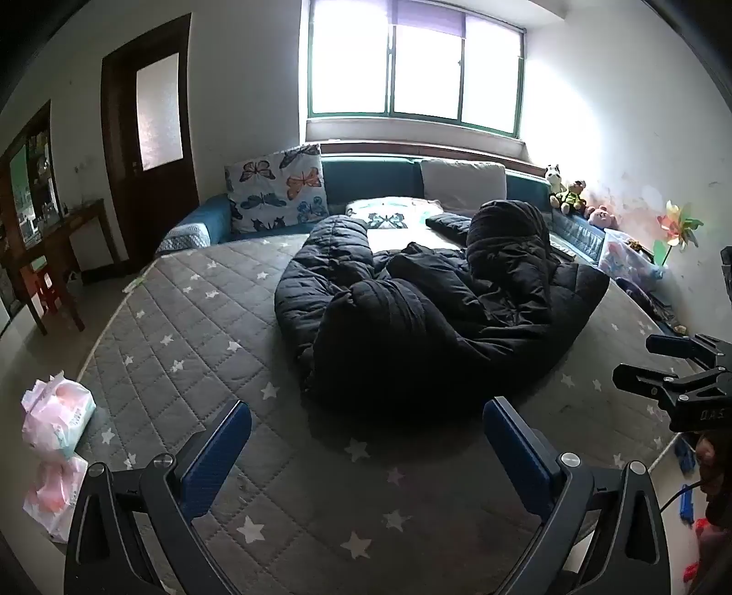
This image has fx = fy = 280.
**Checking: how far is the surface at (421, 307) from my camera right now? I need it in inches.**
~9.1 in

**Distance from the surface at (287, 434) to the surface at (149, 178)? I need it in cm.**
~208.8 cm

